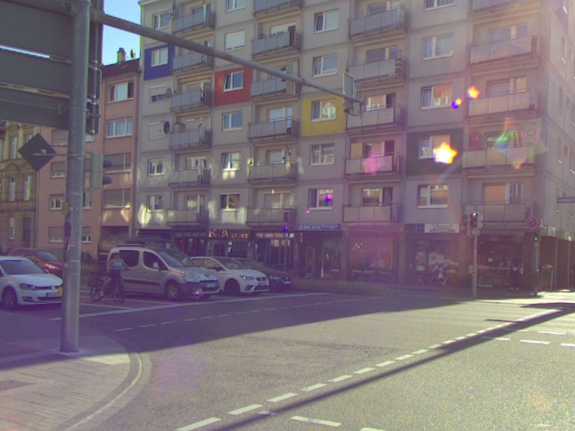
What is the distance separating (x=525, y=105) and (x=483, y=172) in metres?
4.02

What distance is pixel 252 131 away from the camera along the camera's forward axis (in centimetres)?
4378

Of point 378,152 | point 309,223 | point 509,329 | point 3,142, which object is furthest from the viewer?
point 3,142

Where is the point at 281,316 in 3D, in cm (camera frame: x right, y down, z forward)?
(-16, 236, 1519)

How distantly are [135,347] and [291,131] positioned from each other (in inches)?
1286

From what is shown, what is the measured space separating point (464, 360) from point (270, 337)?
3.65 m

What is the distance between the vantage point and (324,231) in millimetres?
44014

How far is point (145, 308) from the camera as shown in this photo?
17.0m

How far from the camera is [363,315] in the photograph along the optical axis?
1576cm

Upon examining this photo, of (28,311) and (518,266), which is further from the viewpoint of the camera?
(518,266)

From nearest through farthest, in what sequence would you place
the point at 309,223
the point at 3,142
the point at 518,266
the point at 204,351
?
the point at 204,351
the point at 518,266
the point at 309,223
the point at 3,142

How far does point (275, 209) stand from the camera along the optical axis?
4206 cm

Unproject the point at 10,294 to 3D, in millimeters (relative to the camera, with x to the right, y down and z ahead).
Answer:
(-7739, 2091, 16956)

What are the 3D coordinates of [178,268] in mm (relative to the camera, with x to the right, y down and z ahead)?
(-3553, 1666, 20241)

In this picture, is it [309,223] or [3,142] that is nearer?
[309,223]

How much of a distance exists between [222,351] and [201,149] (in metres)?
38.6

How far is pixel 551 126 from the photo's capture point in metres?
34.9

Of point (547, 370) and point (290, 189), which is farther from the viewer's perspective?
point (290, 189)

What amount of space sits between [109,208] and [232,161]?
1265cm

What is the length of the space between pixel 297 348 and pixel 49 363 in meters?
3.97

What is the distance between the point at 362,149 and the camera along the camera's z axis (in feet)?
132

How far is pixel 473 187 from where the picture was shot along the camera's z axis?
3681 cm

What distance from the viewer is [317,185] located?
41.7 metres
